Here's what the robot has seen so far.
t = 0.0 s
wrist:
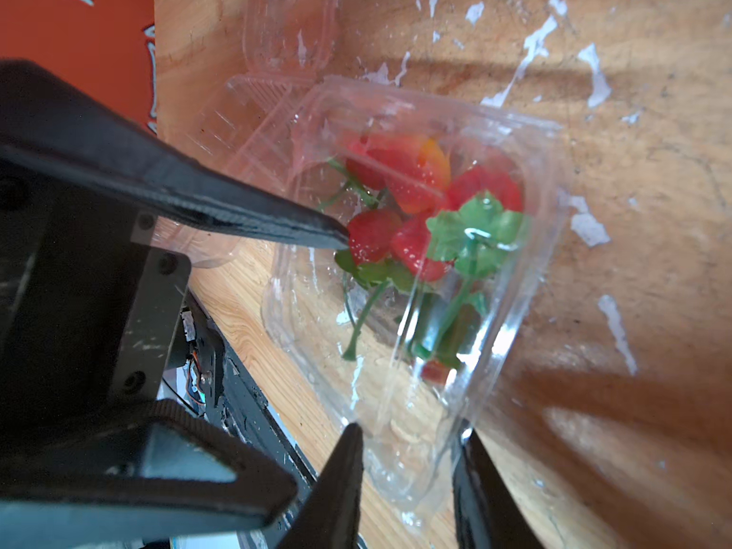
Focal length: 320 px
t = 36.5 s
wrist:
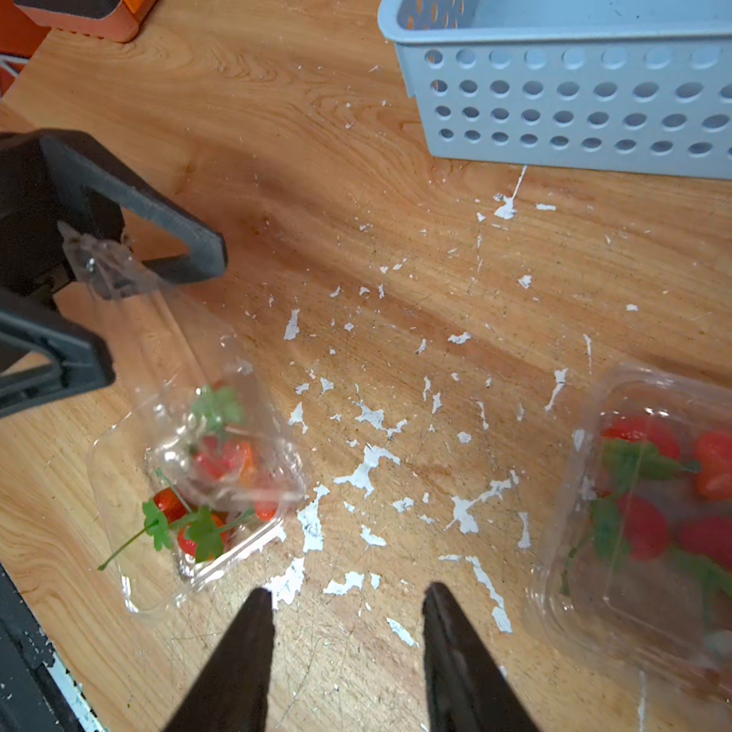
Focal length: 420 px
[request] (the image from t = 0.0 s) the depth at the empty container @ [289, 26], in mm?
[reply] 192
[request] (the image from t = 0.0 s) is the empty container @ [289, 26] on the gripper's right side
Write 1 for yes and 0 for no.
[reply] 0
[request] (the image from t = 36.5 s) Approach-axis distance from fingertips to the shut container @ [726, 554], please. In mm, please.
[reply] 60
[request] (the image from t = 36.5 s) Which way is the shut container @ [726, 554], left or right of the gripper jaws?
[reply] right
